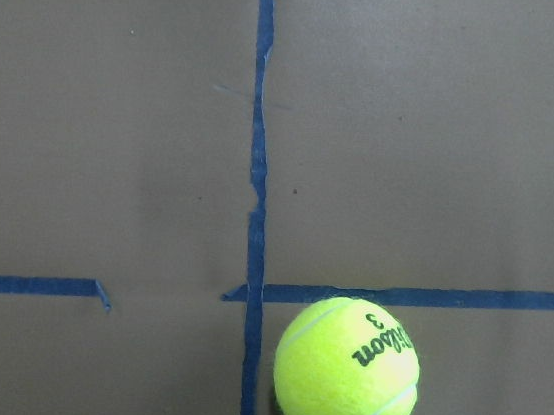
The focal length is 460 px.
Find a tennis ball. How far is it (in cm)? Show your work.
Pixel: (346, 363)
Opposite edges: (274, 366), (418, 366)
Size in pixels = 418 − 274 = 144 px
Physical size ≈ 6.5 cm
Depth = focal length × physical size / size in pixels = 460 × 6.5 / 144 = 20.8 cm
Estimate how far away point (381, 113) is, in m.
0.270
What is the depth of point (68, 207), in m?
0.272
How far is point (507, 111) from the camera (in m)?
0.267
